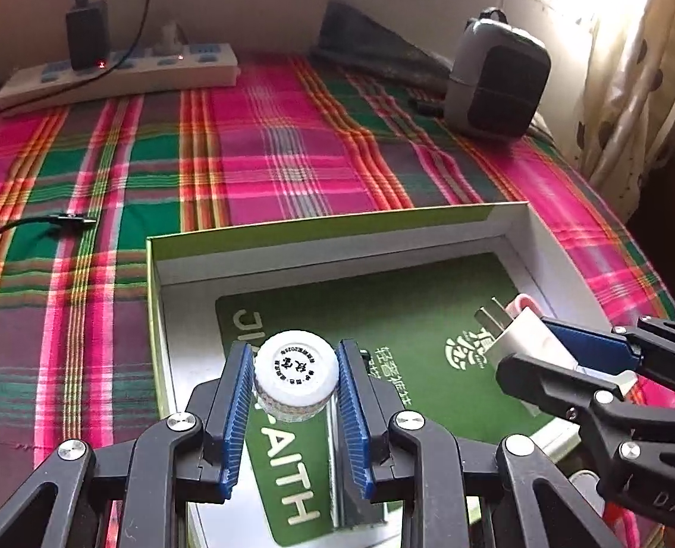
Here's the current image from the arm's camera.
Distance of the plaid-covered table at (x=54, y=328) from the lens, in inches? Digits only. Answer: 5.4
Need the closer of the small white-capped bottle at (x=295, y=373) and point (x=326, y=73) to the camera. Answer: small white-capped bottle at (x=295, y=373)
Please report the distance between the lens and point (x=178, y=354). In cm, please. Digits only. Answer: 14.9
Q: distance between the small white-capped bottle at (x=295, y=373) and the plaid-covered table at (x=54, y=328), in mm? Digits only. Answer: 126
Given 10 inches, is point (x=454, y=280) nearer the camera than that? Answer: Yep
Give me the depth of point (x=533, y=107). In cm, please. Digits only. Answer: 34.4
